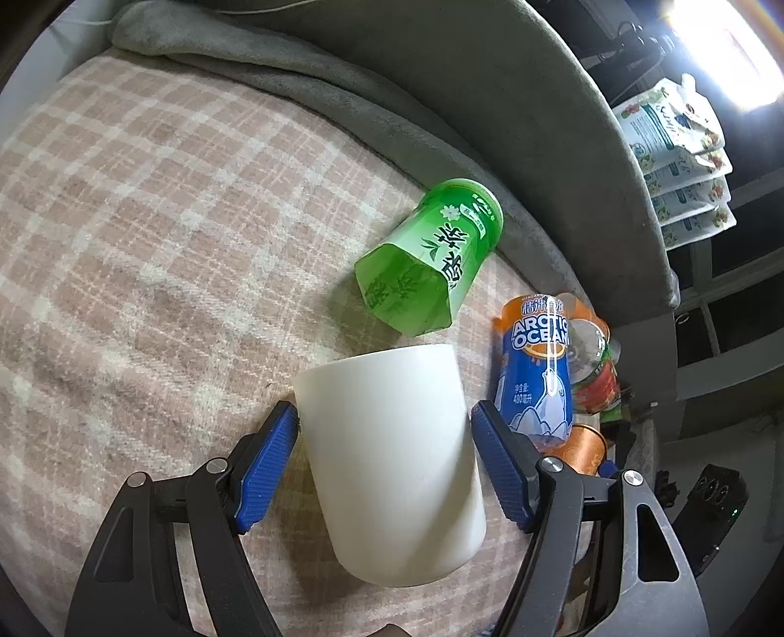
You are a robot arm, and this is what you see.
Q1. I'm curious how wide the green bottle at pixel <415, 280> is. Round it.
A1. 5 cm

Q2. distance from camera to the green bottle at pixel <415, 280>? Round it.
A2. 15 cm

